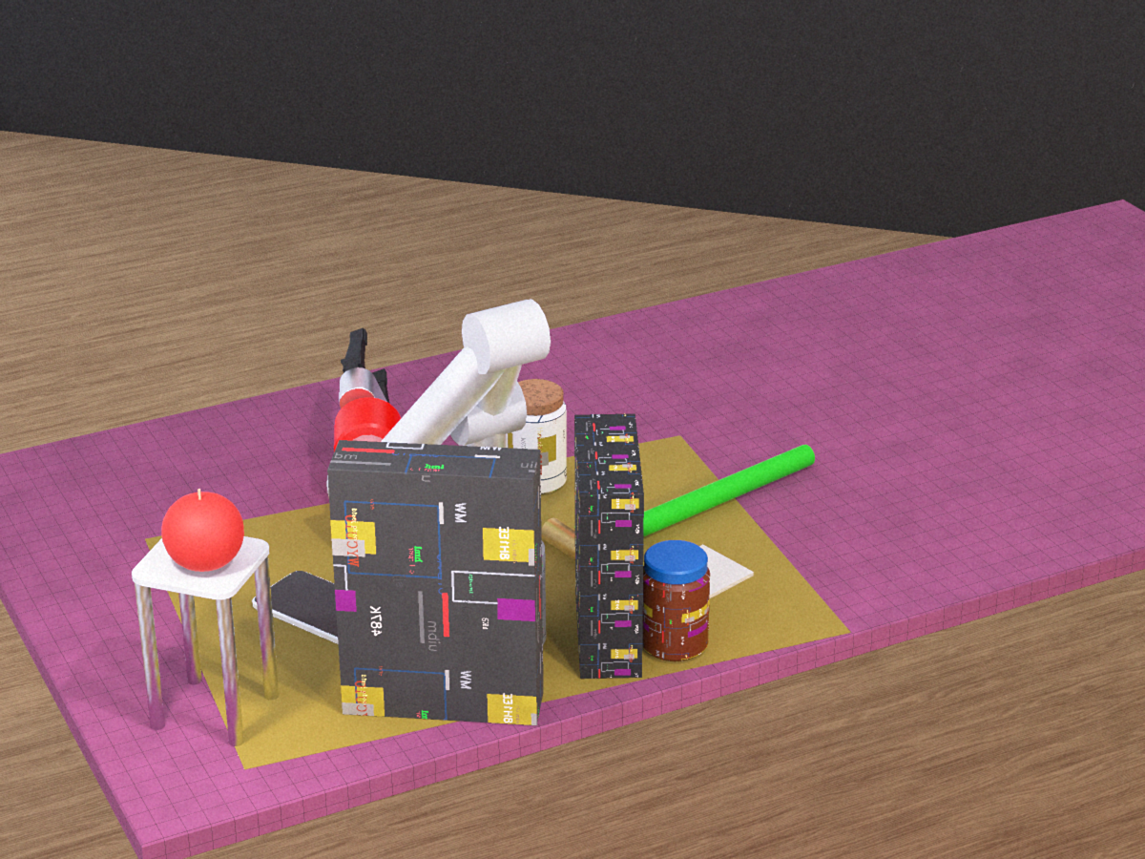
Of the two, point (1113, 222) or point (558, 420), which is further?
point (1113, 222)

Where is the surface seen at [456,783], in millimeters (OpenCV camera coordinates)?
(-176, 537, 3661)

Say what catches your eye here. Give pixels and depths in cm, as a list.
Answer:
- box (609, 545): 229.7 cm
- hammer (697, 497): 263.0 cm

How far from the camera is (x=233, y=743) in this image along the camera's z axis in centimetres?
227.6

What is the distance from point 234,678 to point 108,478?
55.2cm

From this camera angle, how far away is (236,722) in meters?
2.265

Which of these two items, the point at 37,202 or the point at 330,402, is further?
the point at 37,202

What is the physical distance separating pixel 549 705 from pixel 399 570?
0.218 metres

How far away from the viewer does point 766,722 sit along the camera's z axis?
379.4 cm

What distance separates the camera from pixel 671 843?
3.532 meters

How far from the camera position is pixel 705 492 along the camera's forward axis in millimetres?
2637

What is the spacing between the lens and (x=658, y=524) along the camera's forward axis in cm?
259.8

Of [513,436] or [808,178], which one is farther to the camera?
[808,178]

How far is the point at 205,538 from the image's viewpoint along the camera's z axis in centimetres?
218.3

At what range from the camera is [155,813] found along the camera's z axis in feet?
7.185

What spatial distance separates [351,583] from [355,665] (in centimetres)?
9.3

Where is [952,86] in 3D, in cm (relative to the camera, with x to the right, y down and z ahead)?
(82.4, -74.4, 522.7)

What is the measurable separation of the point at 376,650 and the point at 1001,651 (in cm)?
190.9
